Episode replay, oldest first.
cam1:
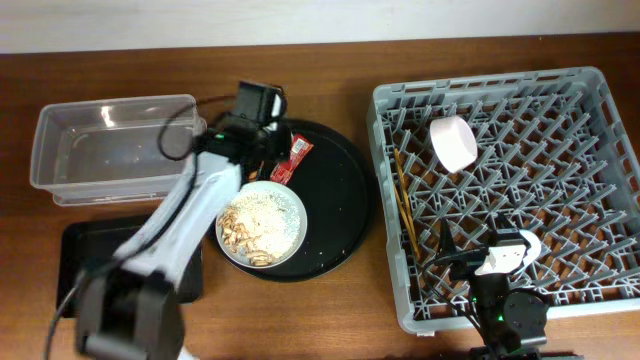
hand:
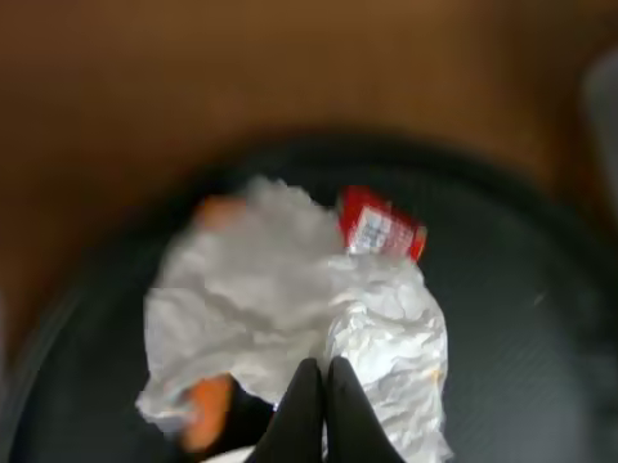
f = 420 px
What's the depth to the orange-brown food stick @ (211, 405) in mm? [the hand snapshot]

191

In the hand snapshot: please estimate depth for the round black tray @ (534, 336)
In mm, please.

221

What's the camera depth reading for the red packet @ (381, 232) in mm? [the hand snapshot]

216

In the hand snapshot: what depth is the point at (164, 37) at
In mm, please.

243

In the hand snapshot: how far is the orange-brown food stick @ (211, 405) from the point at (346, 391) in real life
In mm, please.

136

